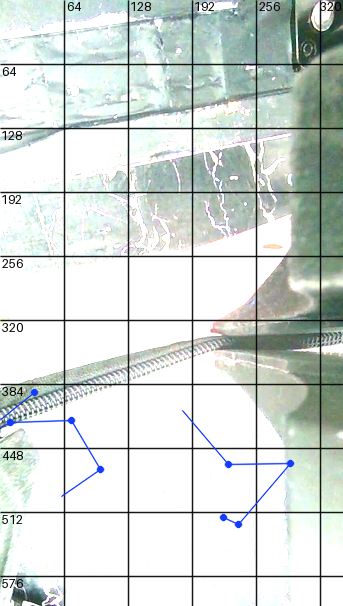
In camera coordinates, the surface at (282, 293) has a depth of 3.2 inches.
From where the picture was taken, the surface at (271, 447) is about 18.6 inches away.
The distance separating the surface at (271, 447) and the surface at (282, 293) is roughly 17.6 inches.
